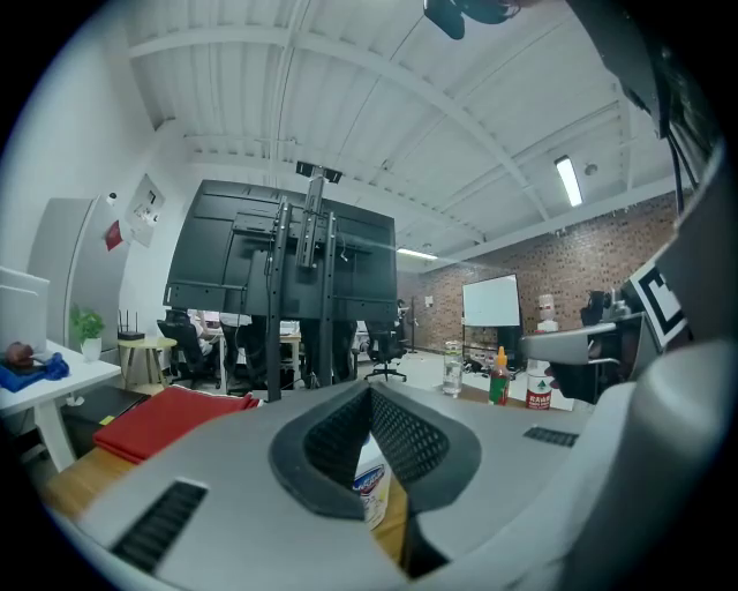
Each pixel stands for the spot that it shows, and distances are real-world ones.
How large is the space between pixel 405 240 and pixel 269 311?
14.524ft

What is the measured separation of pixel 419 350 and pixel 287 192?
5.82 meters

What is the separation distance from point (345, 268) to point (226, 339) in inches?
65.82

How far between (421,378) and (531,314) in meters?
2.62

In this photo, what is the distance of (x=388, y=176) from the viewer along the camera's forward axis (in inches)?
91.58

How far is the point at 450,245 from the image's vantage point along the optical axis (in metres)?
4.74

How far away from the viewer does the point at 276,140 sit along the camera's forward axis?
1.58 metres

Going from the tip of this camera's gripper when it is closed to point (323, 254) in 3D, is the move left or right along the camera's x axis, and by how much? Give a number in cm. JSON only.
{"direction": "left", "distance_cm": 23.6}

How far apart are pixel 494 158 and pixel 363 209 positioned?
2.24 m

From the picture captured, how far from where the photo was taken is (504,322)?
111.18 inches

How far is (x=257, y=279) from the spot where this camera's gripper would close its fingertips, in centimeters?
81.8

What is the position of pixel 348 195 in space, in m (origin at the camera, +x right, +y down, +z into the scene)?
(-0.354, -1.702, 2.797)

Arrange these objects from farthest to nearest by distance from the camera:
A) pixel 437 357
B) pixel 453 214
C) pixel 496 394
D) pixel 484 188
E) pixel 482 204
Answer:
pixel 437 357
pixel 453 214
pixel 482 204
pixel 484 188
pixel 496 394

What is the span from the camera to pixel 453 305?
466.3cm

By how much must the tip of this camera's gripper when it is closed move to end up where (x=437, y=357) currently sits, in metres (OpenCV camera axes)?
(1.904, 1.727, 4.458)

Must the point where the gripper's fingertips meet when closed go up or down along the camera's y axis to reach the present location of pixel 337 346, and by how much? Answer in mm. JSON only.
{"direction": "down", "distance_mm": 461}

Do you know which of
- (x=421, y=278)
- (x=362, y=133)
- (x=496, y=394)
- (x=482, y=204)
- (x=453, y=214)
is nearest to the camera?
(x=496, y=394)

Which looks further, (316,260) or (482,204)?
(482,204)

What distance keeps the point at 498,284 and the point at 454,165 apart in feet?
7.70

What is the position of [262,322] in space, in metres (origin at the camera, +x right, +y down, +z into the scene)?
(-1.143, 0.310, 1.696)

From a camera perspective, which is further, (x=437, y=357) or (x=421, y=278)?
(x=421, y=278)

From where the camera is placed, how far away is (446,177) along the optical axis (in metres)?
2.24

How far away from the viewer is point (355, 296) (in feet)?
3.12

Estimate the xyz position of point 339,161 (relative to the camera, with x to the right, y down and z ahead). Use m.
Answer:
(-0.402, -1.806, 2.034)

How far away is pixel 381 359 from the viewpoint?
268.6cm

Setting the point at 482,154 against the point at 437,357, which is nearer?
the point at 482,154

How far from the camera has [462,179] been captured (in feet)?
7.36
